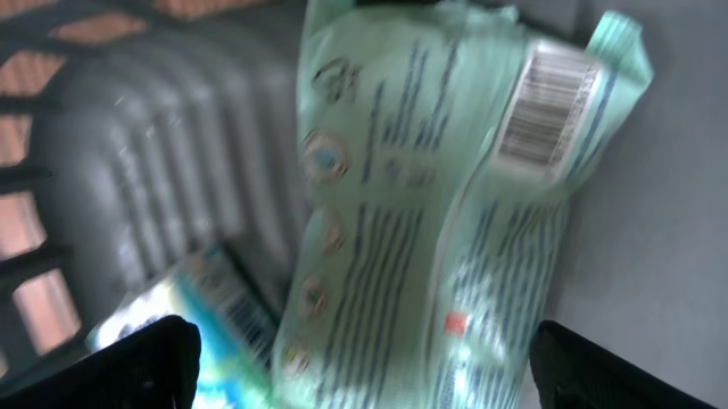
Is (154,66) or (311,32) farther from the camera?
(154,66)

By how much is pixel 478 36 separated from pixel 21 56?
11.5 centimetres

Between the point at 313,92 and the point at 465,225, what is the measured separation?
1.86 inches

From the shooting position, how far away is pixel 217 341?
113 mm

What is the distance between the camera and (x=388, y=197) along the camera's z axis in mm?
87

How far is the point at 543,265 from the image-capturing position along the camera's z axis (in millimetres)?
93

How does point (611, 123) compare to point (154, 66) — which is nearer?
point (611, 123)

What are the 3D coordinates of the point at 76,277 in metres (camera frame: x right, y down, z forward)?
(-0.105, 0.026, 0.133)

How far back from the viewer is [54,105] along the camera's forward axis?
115mm

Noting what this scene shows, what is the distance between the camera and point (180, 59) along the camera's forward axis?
0.373ft

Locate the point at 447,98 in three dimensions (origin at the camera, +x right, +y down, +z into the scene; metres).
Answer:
(0.017, -0.023, 0.079)

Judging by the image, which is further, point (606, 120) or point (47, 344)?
point (47, 344)

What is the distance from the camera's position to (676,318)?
0.349 ft

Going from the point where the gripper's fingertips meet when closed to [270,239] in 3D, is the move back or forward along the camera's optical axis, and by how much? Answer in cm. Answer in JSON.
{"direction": "forward", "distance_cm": 3.3}

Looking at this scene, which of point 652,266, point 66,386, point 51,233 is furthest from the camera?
point 51,233

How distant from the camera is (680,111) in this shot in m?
0.092

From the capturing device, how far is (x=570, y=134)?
0.262 ft

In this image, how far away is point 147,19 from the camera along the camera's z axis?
95 mm

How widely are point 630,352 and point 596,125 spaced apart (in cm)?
7.7

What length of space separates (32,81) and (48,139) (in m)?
0.023

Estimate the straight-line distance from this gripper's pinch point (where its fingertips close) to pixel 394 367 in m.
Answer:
0.012

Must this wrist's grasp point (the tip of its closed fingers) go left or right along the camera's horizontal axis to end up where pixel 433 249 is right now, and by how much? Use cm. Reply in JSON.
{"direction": "right", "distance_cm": 1.8}

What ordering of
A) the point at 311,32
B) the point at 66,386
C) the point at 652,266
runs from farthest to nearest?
1. the point at 652,266
2. the point at 311,32
3. the point at 66,386

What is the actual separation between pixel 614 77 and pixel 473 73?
0.095 ft

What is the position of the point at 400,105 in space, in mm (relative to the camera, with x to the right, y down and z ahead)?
(7, -22, 80)

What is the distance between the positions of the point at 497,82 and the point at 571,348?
59 mm

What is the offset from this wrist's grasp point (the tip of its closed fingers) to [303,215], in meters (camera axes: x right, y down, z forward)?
(-0.020, -0.031, 0.028)
